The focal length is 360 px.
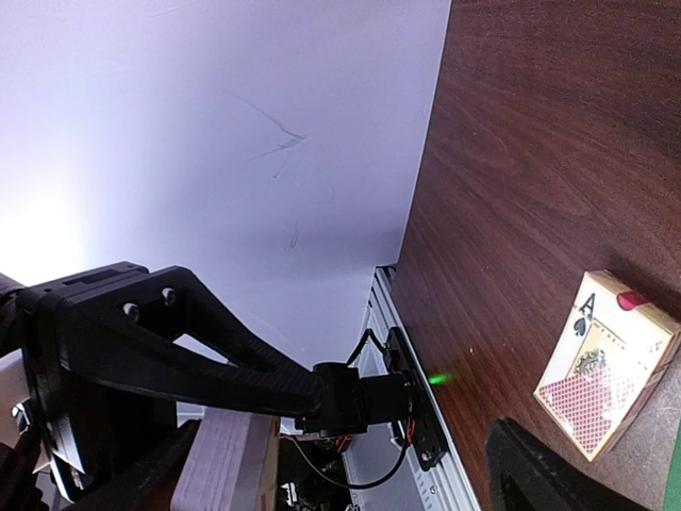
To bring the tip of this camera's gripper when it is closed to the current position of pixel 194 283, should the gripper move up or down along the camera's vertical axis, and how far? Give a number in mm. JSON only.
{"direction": "up", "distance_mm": 43}

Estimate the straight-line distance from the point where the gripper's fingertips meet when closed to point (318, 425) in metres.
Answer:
0.311

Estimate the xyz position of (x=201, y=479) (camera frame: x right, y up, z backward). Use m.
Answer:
(-0.033, -0.052, -0.067)

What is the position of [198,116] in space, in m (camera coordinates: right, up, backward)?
(-0.183, 0.169, -0.403)

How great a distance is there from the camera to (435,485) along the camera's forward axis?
14.06 inches

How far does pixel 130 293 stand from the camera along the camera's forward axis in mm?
102

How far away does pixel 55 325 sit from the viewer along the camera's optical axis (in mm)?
80

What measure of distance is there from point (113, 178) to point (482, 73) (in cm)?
47.3

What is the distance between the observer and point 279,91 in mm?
401

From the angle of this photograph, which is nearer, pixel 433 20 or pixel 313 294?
pixel 433 20

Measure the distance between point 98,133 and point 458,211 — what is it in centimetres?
45.6

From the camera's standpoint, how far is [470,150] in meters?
0.315

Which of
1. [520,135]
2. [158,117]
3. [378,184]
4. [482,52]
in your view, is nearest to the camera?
[520,135]

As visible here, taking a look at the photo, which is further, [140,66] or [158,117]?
[158,117]

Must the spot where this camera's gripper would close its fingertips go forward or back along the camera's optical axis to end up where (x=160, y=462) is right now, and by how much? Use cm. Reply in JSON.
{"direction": "back", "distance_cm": 2.6}

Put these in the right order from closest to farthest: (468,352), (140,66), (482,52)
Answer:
1. (482,52)
2. (468,352)
3. (140,66)

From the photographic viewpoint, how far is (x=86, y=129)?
1.230 feet

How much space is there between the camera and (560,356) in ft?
0.606

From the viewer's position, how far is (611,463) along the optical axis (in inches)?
5.88

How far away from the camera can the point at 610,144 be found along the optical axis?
164 millimetres

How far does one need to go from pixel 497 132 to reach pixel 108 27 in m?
0.446

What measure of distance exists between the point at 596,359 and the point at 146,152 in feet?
1.678

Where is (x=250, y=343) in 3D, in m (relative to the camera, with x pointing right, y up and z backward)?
(-0.032, -0.030, -0.117)

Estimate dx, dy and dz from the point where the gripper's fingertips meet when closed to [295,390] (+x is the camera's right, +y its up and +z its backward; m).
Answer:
(-0.016, 0.015, -0.006)

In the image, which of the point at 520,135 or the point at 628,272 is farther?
the point at 520,135

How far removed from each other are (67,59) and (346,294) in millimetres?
560

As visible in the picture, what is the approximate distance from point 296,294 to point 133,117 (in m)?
0.374
